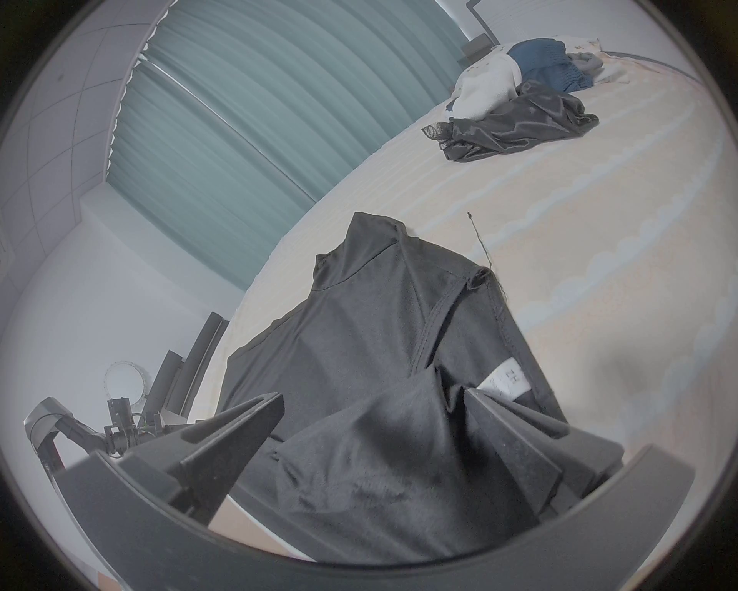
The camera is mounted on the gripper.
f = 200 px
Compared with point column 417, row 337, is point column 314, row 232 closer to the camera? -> nope
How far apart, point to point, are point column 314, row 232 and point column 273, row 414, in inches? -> Roughly 27.0 inches.
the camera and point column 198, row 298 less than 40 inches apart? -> nope
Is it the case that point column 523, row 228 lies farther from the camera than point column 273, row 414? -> yep
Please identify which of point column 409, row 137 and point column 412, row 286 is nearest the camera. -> Point column 412, row 286, it seems.
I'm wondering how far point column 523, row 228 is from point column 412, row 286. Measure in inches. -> About 4.3 inches, straight-line.
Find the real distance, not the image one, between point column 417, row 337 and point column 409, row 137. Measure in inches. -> Around 32.7 inches.
